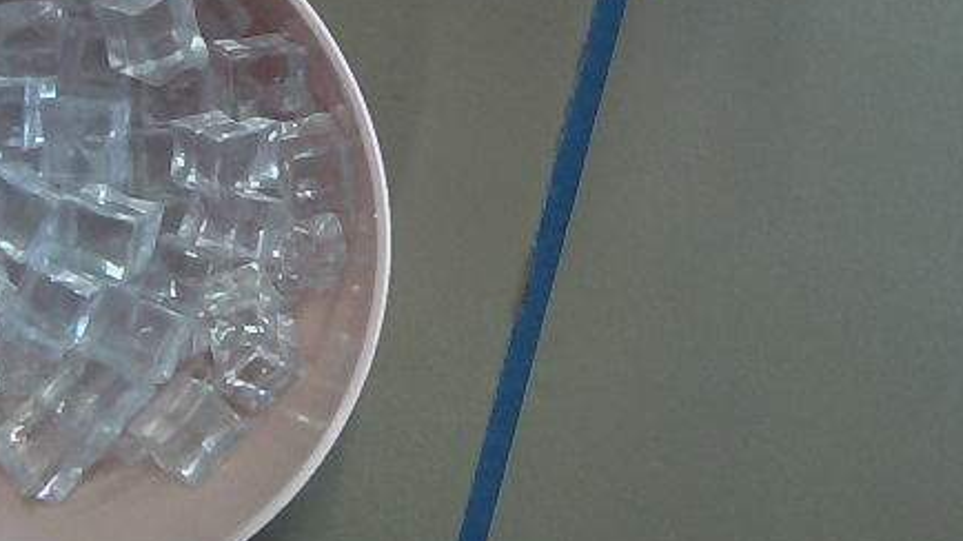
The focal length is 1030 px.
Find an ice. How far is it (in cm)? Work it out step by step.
Position in the image: (145, 14)
Opposite edges: (108, 44), (195, 16)
Apparent size = sqrt((195 - 108)^2 + (44 - 16)^2) = 91 px
True size: about 2.6 cm
Distance from the camera = focal length * true size / apparent size = 1030 * 2.6 / 91 = 29.4 cm
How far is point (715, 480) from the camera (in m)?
0.361
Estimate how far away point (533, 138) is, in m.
0.353
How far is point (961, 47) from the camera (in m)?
0.348
